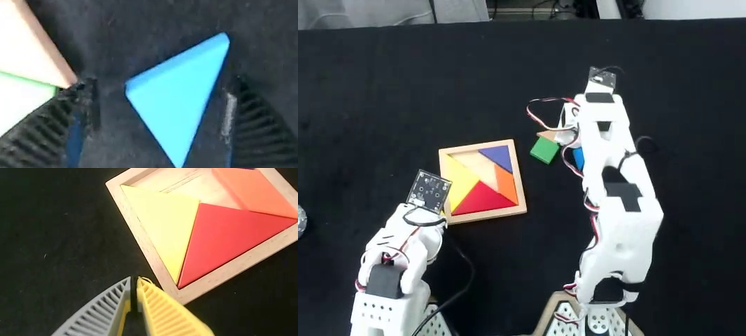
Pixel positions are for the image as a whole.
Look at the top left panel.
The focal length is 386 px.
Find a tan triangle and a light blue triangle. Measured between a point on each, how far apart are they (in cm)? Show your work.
Tan triangle: pixel (1, 39), depth ≈ 11.7 cm
Light blue triangle: pixel (181, 90), depth ≈ 11.8 cm
Offset in the image plane ≈ 5.6 cm
Depth offset = 11.8 - 11.7 = 0.1 cm
Straight-line distance = √(offset in the image plane² + depth offset²) = √(5.6² + 0.1²) = 5.6 cm
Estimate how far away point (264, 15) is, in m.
0.11
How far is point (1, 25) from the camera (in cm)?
11.5
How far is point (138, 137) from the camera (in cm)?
13.4
